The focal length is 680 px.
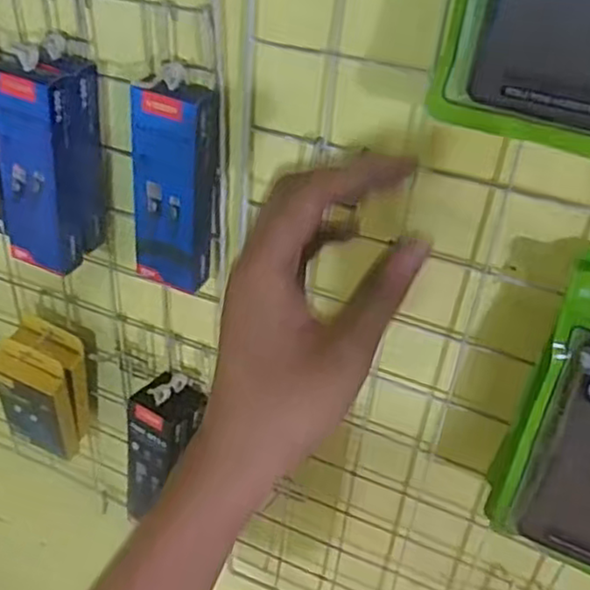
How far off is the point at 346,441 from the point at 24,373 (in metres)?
0.304

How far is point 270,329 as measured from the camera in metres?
0.270

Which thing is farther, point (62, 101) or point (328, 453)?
point (328, 453)

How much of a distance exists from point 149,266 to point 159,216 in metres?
0.049

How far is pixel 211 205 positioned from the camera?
472 millimetres

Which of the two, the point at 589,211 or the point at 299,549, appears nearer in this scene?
the point at 589,211

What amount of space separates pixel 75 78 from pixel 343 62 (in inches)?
7.09

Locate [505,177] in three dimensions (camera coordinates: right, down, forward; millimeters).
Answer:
(122, -69, 404)

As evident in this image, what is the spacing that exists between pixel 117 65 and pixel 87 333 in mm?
282

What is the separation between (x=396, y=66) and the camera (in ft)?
1.298

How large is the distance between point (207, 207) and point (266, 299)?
0.699ft

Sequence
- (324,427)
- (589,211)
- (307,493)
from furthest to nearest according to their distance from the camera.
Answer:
(307,493) > (589,211) > (324,427)

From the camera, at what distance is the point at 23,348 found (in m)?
0.629

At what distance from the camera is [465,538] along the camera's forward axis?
59.8cm

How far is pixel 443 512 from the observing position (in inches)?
22.97

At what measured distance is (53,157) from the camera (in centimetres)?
45.4

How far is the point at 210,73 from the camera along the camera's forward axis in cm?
43.9

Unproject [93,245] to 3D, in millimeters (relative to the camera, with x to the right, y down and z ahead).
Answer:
(-161, -40, 532)

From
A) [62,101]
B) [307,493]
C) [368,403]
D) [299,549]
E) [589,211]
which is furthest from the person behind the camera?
[299,549]

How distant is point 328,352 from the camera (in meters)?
0.271

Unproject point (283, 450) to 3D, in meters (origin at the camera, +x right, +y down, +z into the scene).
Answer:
(-0.005, 0.061, 0.275)

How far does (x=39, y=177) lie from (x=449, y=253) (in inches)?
11.20
